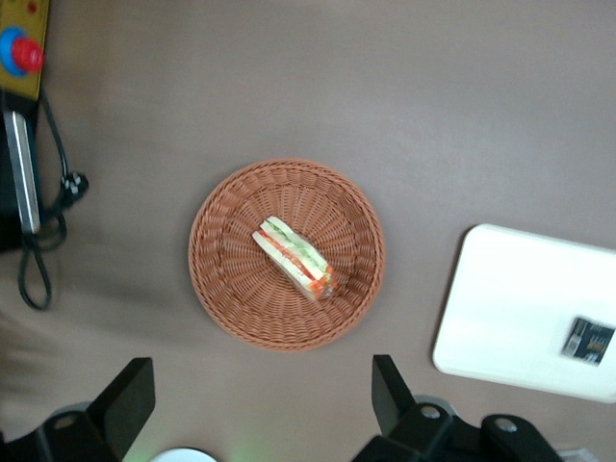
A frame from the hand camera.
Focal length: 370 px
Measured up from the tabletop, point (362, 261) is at 3 centimeters.
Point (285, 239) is 7 centimeters above the tabletop.
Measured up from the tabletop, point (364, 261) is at 3 centimeters.
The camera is 60 centimeters above the tabletop.
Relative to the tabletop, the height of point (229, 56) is 0 centimeters.
